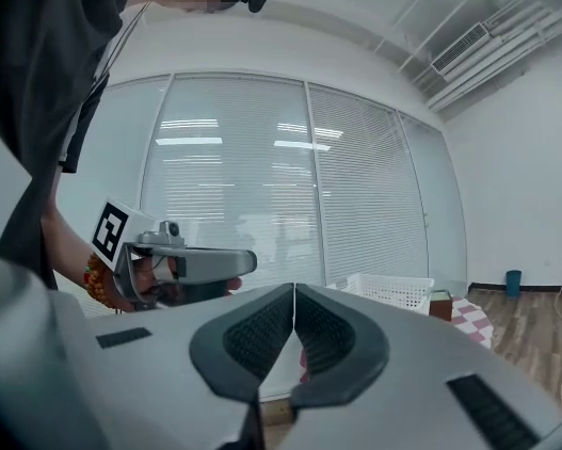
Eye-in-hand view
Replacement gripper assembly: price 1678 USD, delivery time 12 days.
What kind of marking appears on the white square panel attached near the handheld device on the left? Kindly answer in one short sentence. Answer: It bears a black-and-white square fiducial marker.
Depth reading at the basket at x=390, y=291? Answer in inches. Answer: It's roughly 23.3 in from the lens.
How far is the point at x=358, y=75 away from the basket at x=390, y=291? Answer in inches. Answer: I'd say 79.8 in.
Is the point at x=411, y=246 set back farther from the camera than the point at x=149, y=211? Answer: Yes
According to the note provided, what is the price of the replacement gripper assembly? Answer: 1678 USD
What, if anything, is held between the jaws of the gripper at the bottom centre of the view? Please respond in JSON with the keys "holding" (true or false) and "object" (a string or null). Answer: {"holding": false, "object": null}
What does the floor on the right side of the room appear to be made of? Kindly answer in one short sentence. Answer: The floor appears to be made of wood or wood-look planks.
